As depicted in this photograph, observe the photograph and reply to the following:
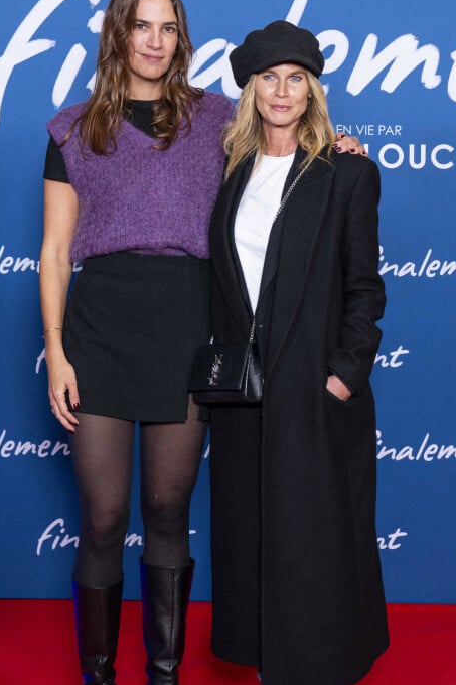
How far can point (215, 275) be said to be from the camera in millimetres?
2102

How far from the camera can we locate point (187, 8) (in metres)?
3.03

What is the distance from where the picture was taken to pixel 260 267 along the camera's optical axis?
2.07 meters

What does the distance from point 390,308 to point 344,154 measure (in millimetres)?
1044

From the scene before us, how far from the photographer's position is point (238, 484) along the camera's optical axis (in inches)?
83.9

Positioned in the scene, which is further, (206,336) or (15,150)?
(15,150)

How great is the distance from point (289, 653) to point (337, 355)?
651mm

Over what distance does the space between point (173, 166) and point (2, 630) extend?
1621mm

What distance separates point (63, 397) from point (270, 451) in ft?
1.52

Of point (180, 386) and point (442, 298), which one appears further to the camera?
point (442, 298)

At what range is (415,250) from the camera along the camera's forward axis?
3.04 meters

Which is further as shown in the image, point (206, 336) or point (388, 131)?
point (388, 131)

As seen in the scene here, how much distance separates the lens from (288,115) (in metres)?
2.07

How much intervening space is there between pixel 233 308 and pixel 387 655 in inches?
48.9

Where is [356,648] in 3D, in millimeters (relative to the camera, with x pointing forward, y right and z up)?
(2122, 286, -678)

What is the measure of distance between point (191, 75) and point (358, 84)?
519 mm

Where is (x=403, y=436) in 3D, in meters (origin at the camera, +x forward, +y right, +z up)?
(3.10, 0.56, -0.30)

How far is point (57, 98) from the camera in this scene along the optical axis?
3055mm

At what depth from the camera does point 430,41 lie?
2993mm

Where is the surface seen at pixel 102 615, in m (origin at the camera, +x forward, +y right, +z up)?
(2.13, -0.28, -0.61)

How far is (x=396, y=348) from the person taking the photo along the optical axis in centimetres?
307
